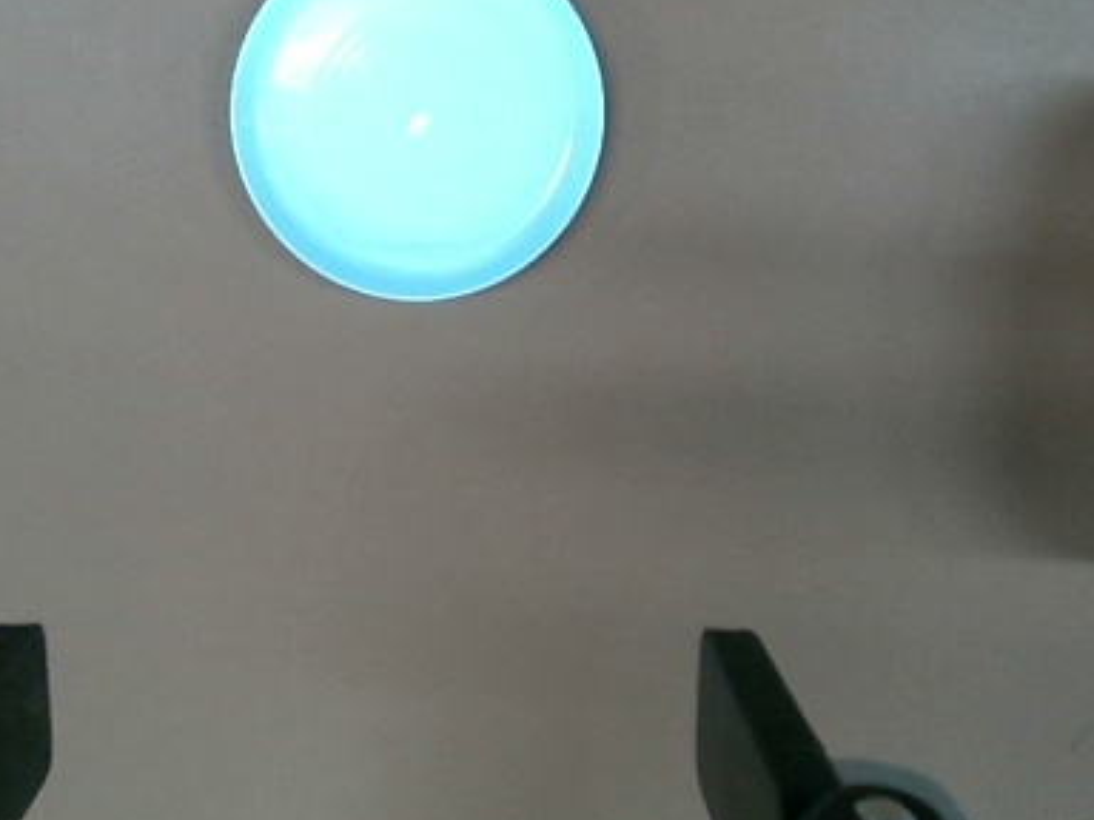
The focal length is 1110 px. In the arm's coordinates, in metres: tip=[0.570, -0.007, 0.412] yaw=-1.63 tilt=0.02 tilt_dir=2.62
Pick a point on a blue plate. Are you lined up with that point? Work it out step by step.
Blue plate: pixel (377, 249)
Spot straight below the gripper: (430, 310)
Offset right in the picture ≈ -0.026 m
Offset up in the picture ≈ 0.034 m
Picture right, in the arm's axes = (cos(yaw), sin(yaw)) = (cos(-1.63), sin(-1.63)) = (-0.059, -0.998)
Picture up, in the arm's axes = (-sin(yaw), cos(yaw)) = (0.998, -0.059)
Move = offset right × picture right + offset up × picture up = -0.026 × (-0.059, -0.998) + 0.034 × (0.998, -0.059) = (0.035, 0.024) m
Goal = tip + move = (0.570, -0.007) + (0.035, 0.024) = (0.605, 0.017) m
Distance to move = √(0.035² + 0.024²) = 0.042 m
Lined up (within 0.02 m)? 0.042 ≥ 0.02, so no
